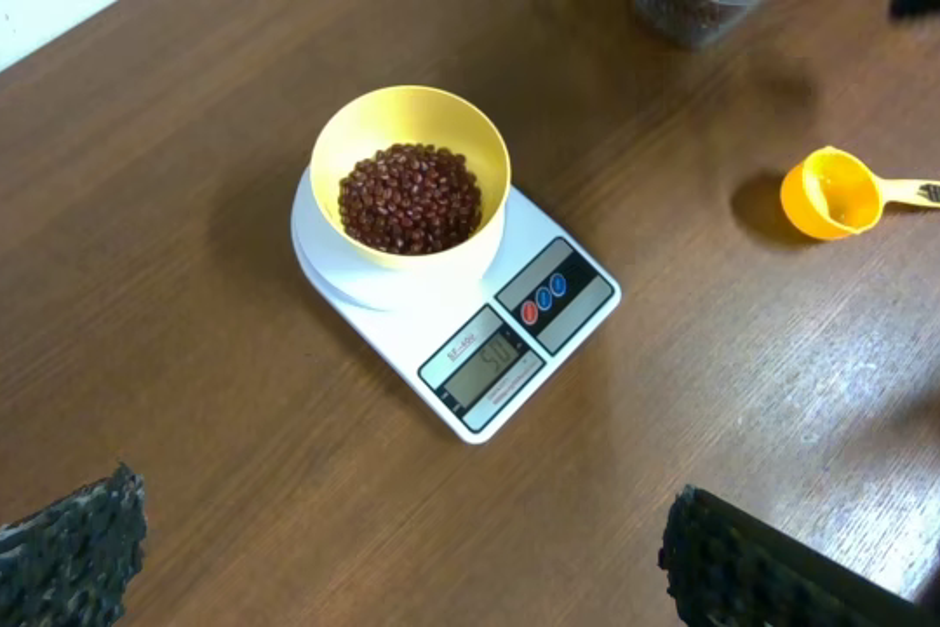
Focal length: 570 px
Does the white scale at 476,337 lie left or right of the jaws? right
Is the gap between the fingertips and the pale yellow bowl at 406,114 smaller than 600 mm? yep
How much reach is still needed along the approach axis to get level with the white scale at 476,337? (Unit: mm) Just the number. 256
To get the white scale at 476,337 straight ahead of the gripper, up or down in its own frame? down
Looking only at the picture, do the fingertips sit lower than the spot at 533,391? yep
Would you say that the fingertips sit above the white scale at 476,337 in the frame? nope
